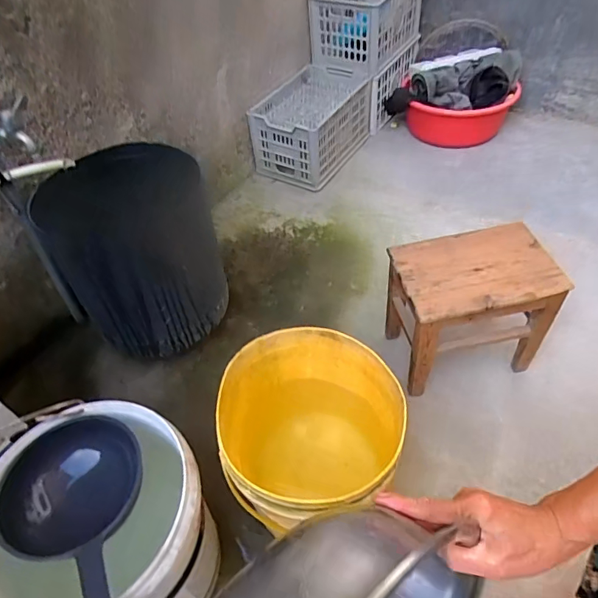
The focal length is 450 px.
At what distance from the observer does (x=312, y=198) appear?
1.666 metres

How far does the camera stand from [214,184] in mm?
1605

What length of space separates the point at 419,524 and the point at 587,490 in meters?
0.138

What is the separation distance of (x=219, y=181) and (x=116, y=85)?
52.0cm

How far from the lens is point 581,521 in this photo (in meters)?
0.359

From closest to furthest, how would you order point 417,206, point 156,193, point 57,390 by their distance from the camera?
point 156,193
point 57,390
point 417,206

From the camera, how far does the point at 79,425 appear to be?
72.4cm

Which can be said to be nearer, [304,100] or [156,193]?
[156,193]

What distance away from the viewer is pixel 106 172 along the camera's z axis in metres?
0.998

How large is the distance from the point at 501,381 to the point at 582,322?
11.84 inches

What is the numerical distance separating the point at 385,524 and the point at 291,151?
1469 mm

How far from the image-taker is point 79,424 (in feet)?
2.377

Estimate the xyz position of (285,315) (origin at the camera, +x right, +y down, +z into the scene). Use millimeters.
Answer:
(-38, 47, 1326)

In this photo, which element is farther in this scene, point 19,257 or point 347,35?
point 347,35

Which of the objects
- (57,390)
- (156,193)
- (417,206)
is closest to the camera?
(156,193)

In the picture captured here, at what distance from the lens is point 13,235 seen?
105.5 centimetres

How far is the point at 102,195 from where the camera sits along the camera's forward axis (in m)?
0.956

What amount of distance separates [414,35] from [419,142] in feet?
1.386

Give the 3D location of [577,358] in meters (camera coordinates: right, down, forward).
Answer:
(0.733, 0.158, 1.193)

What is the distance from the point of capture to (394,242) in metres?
1.559

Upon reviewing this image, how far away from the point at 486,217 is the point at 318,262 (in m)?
0.656

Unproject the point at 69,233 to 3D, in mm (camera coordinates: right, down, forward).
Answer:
(-455, -130, 897)

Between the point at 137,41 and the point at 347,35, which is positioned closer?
the point at 137,41
